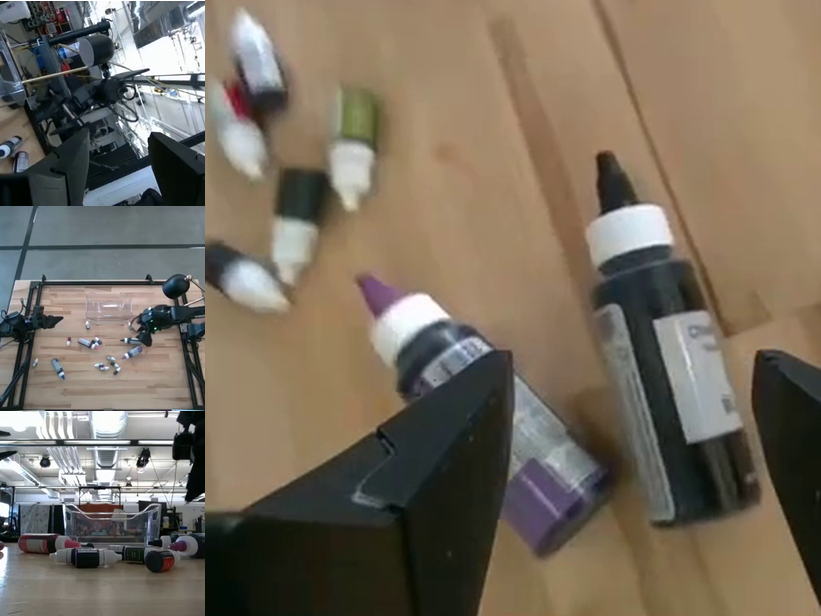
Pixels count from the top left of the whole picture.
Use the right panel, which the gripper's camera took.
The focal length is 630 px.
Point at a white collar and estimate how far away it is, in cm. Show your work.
Position in the image: (631, 234)
Edges: (586, 244), (667, 221)
Size in the image = √((667 - 586)² + (244 - 221)²) = 84 px
Physical size ≈ 2.7 cm
Depth = focal length × physical size / size in the image = 630 × 2.7 / 84 = 20.2 cm
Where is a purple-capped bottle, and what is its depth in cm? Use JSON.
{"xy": [542, 445], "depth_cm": 20.4}
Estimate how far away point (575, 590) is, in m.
0.215
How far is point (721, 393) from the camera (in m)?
0.179
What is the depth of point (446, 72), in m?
0.260
